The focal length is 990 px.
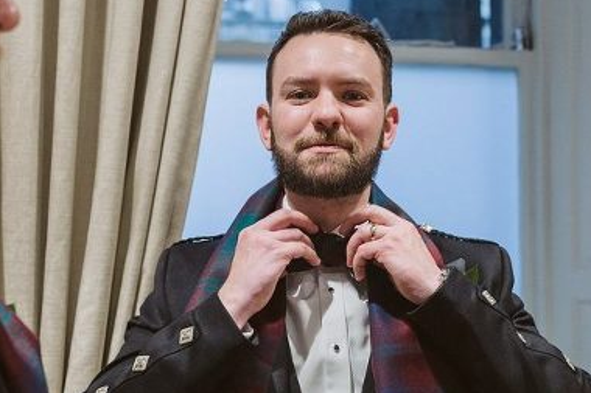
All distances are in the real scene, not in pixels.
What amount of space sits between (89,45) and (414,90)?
4.14ft

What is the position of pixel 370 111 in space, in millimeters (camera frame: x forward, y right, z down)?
(1390, 106, -120)

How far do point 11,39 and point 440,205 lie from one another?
1.50 metres

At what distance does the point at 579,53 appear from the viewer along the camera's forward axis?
274 centimetres

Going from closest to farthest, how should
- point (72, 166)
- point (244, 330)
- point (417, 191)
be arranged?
point (244, 330), point (72, 166), point (417, 191)

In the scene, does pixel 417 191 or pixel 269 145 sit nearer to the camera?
pixel 269 145

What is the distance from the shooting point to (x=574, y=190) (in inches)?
109

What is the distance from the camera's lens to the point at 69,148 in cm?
162

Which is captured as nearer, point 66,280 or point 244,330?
point 244,330

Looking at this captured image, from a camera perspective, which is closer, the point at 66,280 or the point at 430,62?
the point at 66,280

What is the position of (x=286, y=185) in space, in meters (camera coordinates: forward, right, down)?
(1.41, -0.01, -0.02)

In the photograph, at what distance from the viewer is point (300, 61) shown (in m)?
1.39

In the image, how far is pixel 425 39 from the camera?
9.25 feet

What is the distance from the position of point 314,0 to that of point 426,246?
4.63 ft

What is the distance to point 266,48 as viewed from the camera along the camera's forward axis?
2505mm

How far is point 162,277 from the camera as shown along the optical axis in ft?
4.99

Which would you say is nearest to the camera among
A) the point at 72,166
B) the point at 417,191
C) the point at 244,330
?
the point at 244,330

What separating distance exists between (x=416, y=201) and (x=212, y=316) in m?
1.54

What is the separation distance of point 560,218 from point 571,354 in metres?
0.38

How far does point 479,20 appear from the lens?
2883mm

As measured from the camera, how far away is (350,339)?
1.42 meters

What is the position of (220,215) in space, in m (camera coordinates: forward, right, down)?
(2.47, -0.19, 0.05)

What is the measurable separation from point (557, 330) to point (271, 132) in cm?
164
